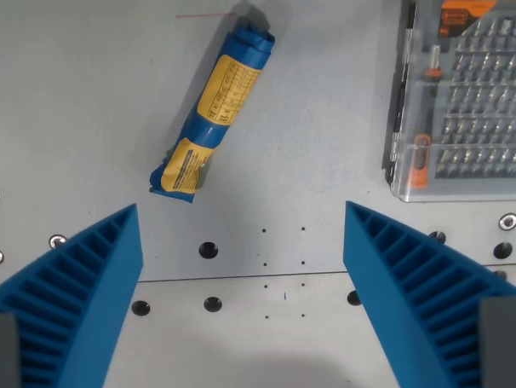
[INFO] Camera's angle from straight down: 24 degrees
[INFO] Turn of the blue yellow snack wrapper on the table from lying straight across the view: 62 degrees
